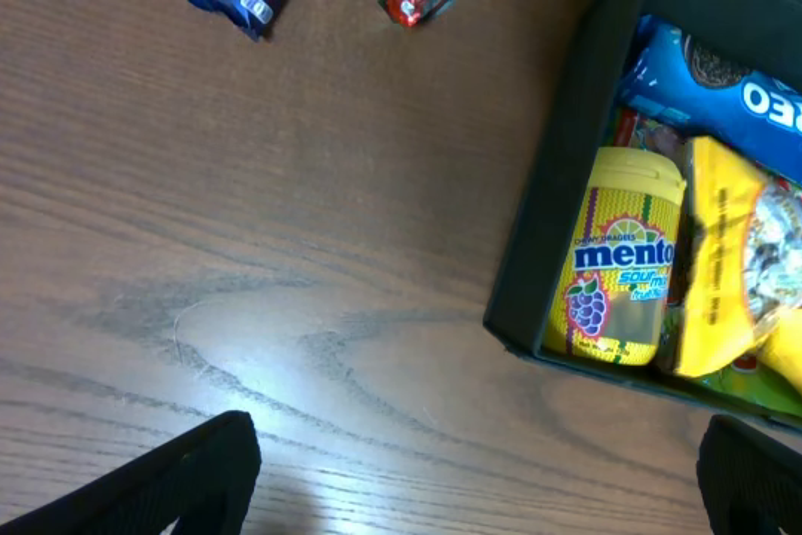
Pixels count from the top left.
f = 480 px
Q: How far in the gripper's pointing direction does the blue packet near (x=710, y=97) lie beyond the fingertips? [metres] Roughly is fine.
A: 0.18
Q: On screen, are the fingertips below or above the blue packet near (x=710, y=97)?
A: below
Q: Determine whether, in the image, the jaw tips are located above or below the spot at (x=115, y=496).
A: above
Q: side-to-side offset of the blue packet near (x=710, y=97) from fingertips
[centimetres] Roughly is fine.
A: right by 12
